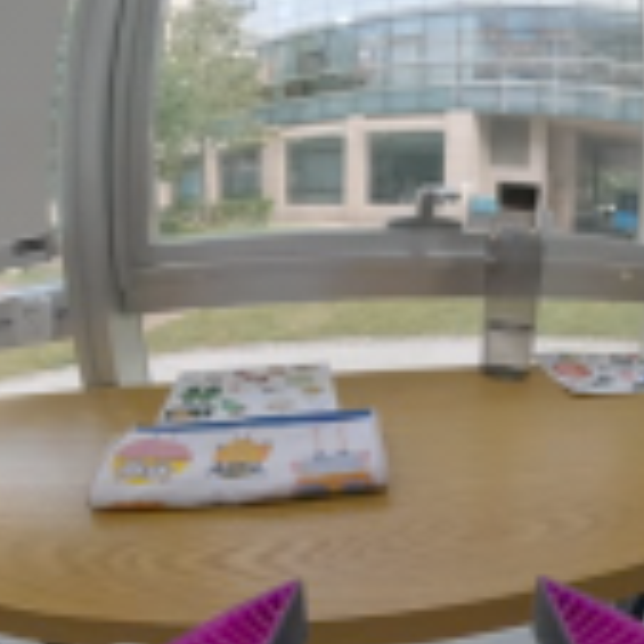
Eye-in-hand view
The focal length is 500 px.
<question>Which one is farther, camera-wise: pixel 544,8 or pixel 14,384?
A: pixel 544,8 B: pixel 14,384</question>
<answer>B</answer>
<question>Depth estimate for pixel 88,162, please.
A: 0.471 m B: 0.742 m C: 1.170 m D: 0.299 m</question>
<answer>A</answer>
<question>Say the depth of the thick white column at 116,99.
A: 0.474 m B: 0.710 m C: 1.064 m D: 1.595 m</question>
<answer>A</answer>
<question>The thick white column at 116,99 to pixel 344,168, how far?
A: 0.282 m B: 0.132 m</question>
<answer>A</answer>
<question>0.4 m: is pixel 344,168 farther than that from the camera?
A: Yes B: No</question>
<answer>A</answer>
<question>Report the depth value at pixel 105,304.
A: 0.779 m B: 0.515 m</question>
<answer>B</answer>
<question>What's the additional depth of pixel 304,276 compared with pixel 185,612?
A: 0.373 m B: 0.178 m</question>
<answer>A</answer>
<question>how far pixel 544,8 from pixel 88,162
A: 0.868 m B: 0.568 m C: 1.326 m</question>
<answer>B</answer>
